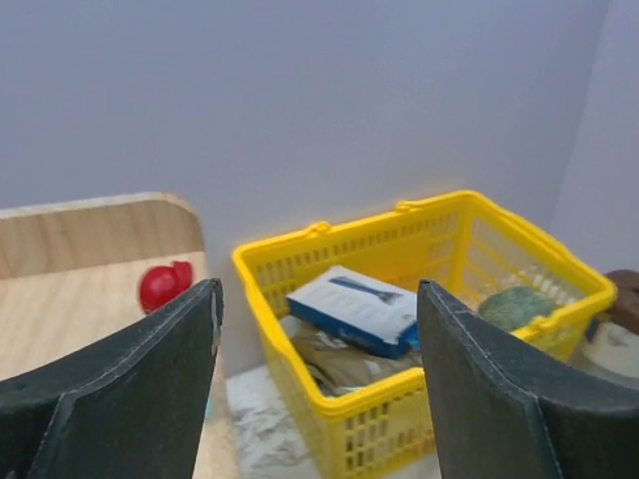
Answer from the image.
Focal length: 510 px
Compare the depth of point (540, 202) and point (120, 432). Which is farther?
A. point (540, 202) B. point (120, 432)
A
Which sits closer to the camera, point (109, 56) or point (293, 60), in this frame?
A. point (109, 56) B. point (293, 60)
A
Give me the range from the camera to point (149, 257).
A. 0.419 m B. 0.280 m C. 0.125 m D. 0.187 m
A
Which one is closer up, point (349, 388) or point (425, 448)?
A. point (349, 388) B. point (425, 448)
A
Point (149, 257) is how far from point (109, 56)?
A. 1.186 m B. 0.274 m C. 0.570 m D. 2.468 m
B
